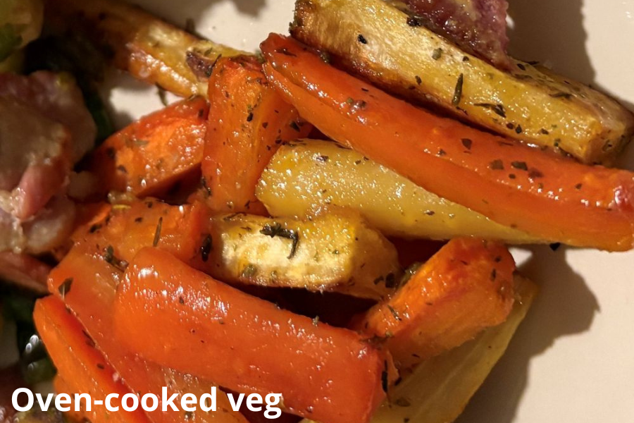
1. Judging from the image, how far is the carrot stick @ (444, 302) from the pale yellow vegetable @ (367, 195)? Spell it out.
one inch
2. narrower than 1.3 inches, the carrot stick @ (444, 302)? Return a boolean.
true
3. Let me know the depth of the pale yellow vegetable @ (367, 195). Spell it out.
seven inches
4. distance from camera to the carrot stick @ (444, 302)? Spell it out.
seven inches
